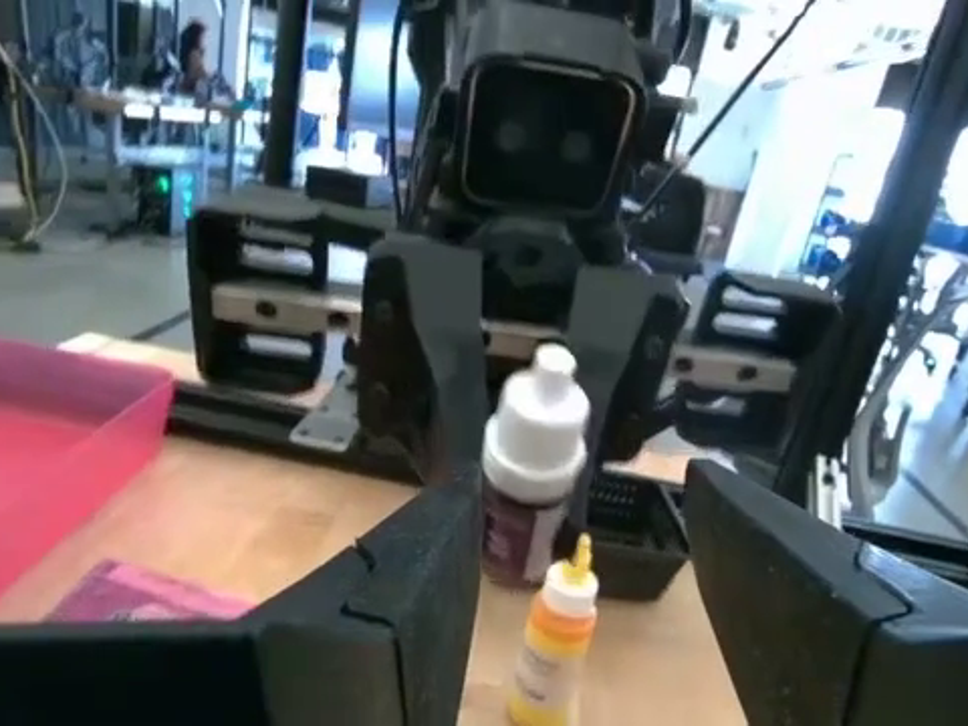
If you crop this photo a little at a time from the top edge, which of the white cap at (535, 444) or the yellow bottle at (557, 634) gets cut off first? the white cap
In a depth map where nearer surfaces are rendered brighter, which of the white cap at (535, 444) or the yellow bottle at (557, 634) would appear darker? the yellow bottle
